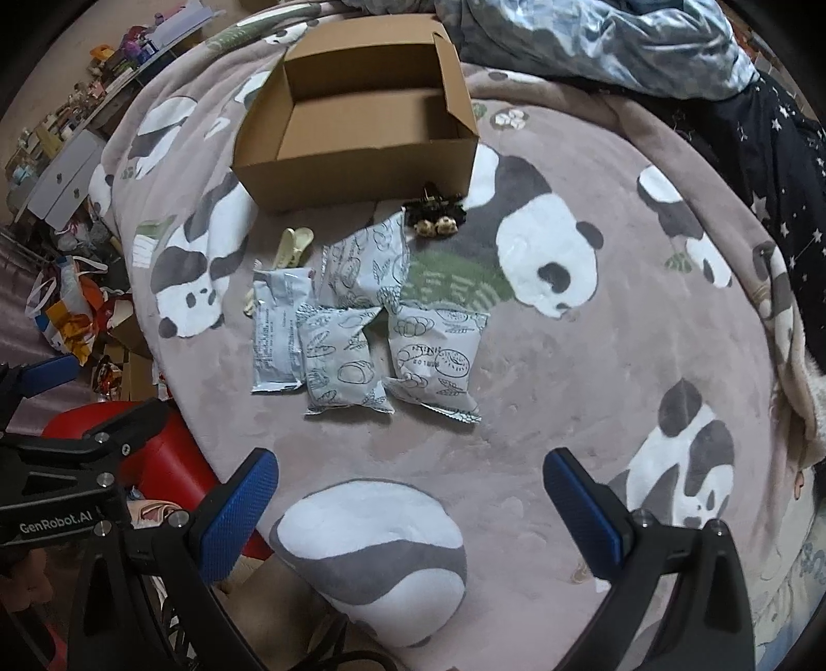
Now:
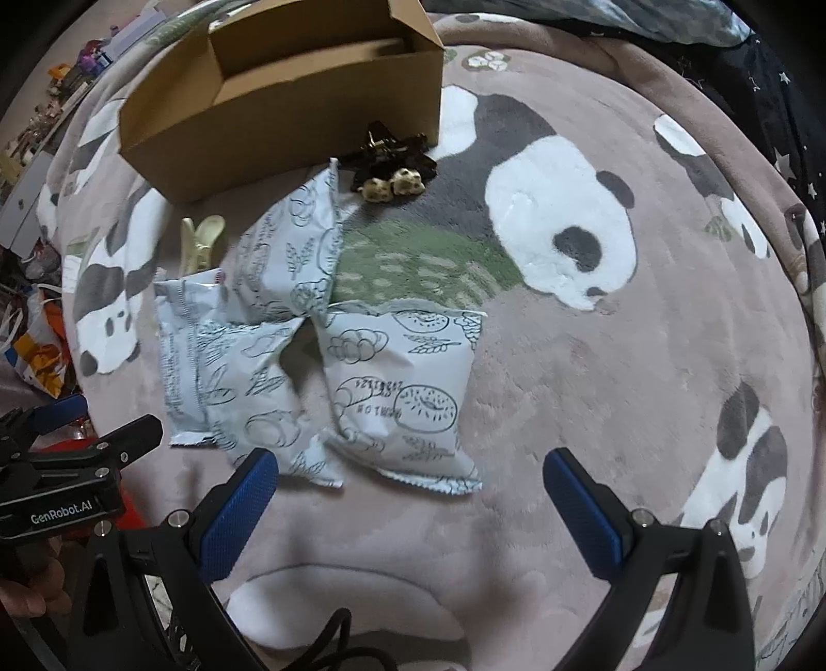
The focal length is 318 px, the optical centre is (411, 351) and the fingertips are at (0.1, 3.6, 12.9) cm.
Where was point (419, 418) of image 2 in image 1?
[448, 368]
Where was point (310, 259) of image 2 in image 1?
[388, 272]
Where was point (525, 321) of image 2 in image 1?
[513, 321]
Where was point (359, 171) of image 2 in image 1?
[414, 213]
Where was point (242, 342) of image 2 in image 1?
[336, 319]
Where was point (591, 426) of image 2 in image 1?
[554, 392]
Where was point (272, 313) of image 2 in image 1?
[357, 302]
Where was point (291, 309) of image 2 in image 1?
[372, 301]
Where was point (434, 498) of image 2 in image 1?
[450, 428]
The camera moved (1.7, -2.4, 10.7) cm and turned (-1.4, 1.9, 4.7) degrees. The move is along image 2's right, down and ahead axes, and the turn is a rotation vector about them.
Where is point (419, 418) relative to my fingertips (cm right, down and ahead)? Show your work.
Match in image 1: (448, 368)
Lens distortion: small
Without the rotation = (448, 368) rotated by (1.4, -1.9, -4.7) degrees = (438, 358)
Parallax in y = 358 - 418 = -60 px
Pixels from centre = 358 - 351 = 7 px
Depth = (focal length * move down - pixels from centre * move ahead) / parallax = (318 * (-2.4) - 7 * 10.7) / (-60) = (-763.2 - 74.9) / (-60) = -838.1 / (-60) = 14.0 cm
Right of the camera = (x - centre x) * depth / focal length = (419 - 411) * 14.0 / 318 = 0.4 cm
Down from the camera = (y - centre y) * depth / focal length = (418 - 351) * 14.0 / 318 = 2.9 cm
Offset = (right, down, depth) - fingertips = (0.4, 2.9, 14.0) - (0.1, 3.6, 12.9) = (0.3, -0.7, 1.1) cm
Would the fingertips close on that exact spot? maybe
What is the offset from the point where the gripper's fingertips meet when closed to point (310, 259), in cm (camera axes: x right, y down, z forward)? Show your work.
Match in image 1: (388, 272)
Lens distortion: too large to triangulate
Estimated depth ≈ 15.9 cm
Right of the camera ≈ -5.4 cm
Down from the camera ≈ -4.9 cm
Offset = (right, down, depth) - fingertips = (-5.4, -4.9, 15.9) - (0.1, 3.6, 12.9) = (-5.5, -8.5, 3.0) cm
Would the fingertips close on that exact spot? no
